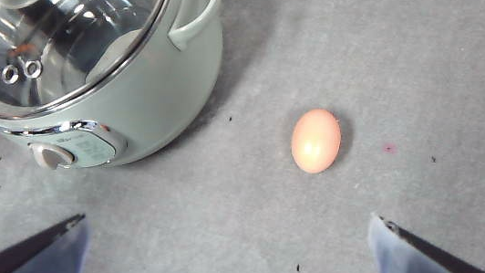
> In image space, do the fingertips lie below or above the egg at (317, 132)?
Below
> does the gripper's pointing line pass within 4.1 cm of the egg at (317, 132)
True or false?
False
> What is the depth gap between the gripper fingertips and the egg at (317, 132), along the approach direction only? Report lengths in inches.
~8.7 in
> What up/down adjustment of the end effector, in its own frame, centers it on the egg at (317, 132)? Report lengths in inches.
1.8 in down
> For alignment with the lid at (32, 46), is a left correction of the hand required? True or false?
True
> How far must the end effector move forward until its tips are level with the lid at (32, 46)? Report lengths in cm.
~33.9 cm
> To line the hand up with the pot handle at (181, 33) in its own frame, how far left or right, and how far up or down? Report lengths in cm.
4.6 cm left, 3.6 cm up
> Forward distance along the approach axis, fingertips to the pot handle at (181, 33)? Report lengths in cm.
~23.1 cm
